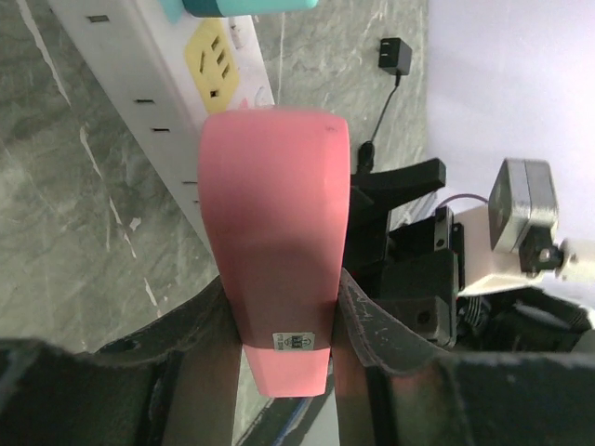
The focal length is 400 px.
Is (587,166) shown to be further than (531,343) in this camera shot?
Yes

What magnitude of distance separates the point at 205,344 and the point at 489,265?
19.0 cm

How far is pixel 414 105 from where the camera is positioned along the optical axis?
2.103ft

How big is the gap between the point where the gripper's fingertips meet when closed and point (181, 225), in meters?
0.15

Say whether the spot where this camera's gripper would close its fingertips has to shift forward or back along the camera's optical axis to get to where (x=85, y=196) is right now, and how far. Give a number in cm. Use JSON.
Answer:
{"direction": "forward", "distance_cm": 6.8}

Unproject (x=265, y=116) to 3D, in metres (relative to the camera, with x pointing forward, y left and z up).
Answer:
(0.089, 0.007, 0.023)

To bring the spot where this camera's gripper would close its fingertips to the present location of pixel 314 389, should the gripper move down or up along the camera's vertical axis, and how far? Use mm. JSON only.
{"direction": "down", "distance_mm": 50}

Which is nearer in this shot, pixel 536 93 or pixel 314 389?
pixel 314 389

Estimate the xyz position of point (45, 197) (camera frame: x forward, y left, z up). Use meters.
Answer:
(0.200, 0.125, 0.013)

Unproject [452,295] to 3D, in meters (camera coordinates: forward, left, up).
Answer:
(0.217, -0.085, -0.039)

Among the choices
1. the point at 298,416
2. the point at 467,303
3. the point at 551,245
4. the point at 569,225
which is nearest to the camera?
the point at 551,245

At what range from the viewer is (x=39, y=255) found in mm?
203

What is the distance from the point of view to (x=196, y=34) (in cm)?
18.0

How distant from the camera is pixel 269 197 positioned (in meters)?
0.09

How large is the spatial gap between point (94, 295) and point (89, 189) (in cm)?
6.2

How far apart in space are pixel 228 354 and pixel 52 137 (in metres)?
0.16

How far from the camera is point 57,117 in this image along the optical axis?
7.82 inches

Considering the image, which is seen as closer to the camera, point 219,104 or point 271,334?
point 271,334

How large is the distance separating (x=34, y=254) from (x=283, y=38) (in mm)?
246

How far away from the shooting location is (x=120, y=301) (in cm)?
24.7

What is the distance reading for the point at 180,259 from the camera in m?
0.28

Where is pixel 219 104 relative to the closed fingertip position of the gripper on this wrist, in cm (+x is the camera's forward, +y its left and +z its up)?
(5.4, 3.6, 7.8)

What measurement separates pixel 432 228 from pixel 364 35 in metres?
0.29

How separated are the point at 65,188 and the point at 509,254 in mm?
242

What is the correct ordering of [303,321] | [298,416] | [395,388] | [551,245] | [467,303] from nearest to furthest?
[395,388]
[303,321]
[551,245]
[467,303]
[298,416]

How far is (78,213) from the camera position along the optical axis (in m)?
0.22

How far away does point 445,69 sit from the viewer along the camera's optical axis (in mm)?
703
